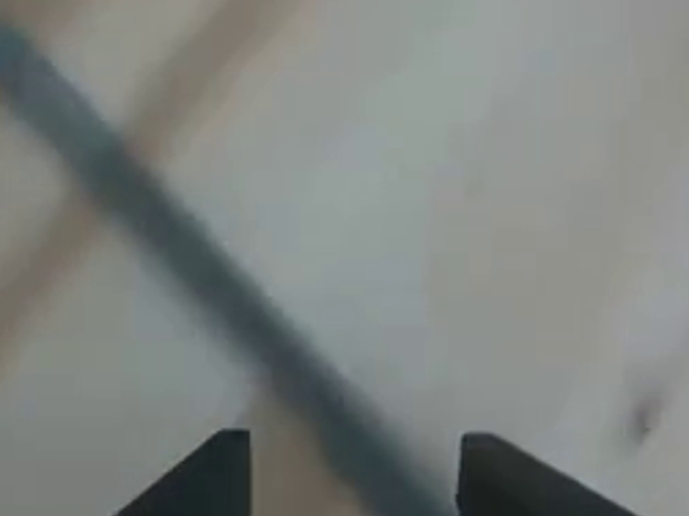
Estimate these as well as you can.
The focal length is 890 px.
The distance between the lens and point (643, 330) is sixteen centimetres.
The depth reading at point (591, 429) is fifteen centimetres.
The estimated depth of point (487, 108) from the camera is sixteen centimetres.
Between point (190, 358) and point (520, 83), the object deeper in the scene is point (520, 83).
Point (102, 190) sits fourteen centimetres from the camera.
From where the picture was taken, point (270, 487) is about fourteen centimetres away.
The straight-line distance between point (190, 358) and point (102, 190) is three centimetres.
